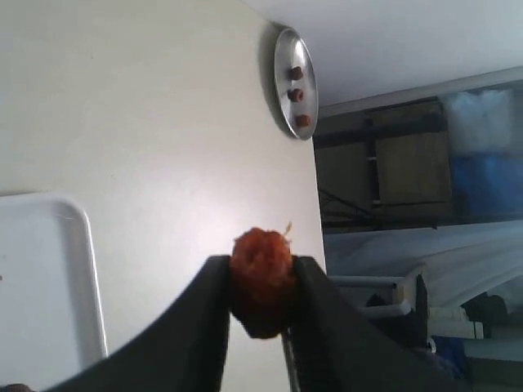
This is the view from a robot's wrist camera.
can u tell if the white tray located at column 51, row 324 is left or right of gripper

Relative to the gripper, the white tray located at column 51, row 324 is on the left.

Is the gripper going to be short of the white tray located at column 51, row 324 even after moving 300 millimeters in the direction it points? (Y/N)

N

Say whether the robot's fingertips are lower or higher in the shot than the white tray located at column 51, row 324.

In the shot, the robot's fingertips appear higher than the white tray located at column 51, row 324.

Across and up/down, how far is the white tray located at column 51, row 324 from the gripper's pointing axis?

To center the white tray located at column 51, row 324 on the tool axis, the gripper moves 156 millimeters left and 136 millimeters down.

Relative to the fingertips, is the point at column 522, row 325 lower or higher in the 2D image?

In the 2D image, the point at column 522, row 325 appears lower than the fingertips.

